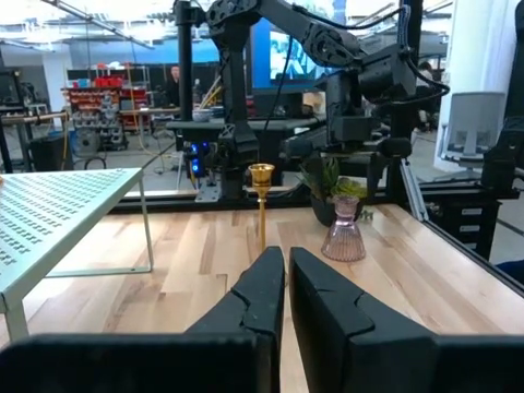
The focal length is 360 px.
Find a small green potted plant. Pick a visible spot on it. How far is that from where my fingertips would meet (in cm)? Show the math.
Where the fingertips would meet: pixel (287, 261), depth ~ 11.0 cm
Small green potted plant: pixel (330, 185), depth ~ 58.7 cm
Ahead = object depth - fingertip depth = 58.7 - 11.0 = 47.7 cm
Right of the fingertips ~ 11.6 cm
Down from the fingertips ~ -4.3 cm
Total distance = sqrt(ahead**2 + right**2 + down**2) = sqrt(47.7**2 + 11.6**2 + (-4.3)**2) = 49.3 cm
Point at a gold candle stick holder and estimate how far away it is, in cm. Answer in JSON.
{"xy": [262, 169], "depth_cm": 40.5}
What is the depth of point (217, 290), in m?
0.424
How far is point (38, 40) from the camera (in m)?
3.420
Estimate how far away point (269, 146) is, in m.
0.899
